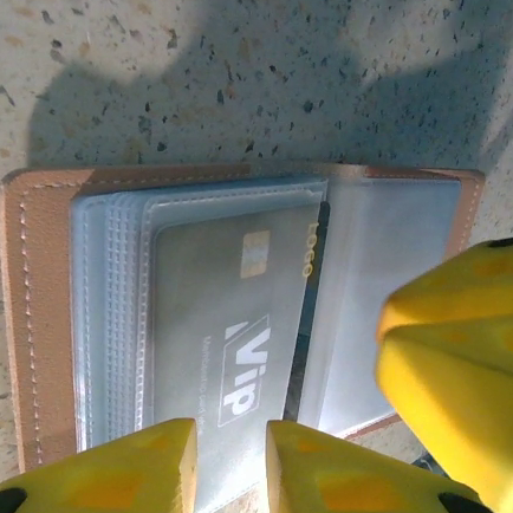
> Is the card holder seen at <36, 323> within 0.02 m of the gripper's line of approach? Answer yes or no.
No.
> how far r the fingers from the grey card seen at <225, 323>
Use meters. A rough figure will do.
0.03 m.
